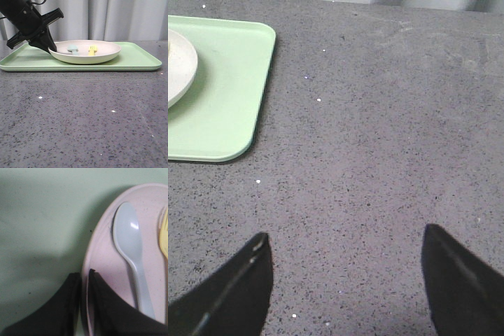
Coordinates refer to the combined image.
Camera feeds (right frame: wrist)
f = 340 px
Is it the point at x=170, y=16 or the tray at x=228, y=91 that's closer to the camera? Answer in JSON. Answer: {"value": "tray at x=228, y=91"}
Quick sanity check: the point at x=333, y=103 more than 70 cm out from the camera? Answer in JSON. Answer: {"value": false}
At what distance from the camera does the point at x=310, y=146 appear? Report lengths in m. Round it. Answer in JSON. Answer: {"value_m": 0.40}
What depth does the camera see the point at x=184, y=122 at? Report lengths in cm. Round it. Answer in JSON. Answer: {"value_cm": 41}
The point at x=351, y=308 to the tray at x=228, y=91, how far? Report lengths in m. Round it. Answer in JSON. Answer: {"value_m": 0.30}
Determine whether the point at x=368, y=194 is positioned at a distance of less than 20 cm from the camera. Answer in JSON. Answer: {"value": false}
